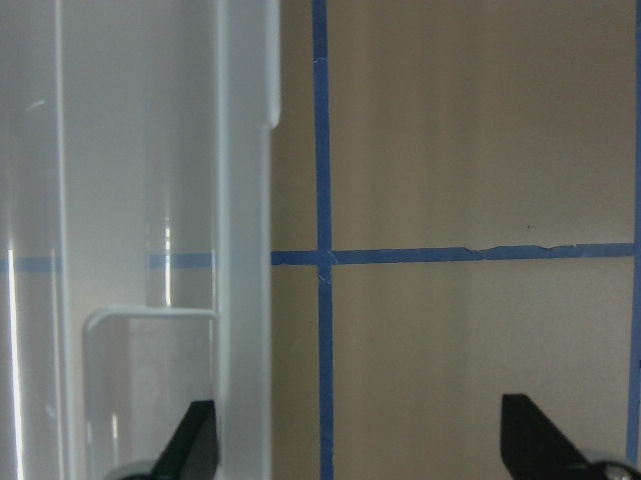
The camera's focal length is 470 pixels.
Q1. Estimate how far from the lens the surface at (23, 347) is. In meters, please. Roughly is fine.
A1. ~0.32 meters

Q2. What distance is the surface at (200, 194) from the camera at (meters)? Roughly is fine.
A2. ~0.32 meters

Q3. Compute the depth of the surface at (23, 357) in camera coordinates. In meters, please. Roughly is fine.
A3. ~0.32 meters

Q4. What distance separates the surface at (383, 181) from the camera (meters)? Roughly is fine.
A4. ~0.33 meters

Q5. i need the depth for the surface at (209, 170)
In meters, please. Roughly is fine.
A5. ~0.32 meters

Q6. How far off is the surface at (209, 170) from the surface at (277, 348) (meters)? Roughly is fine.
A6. ~0.13 meters

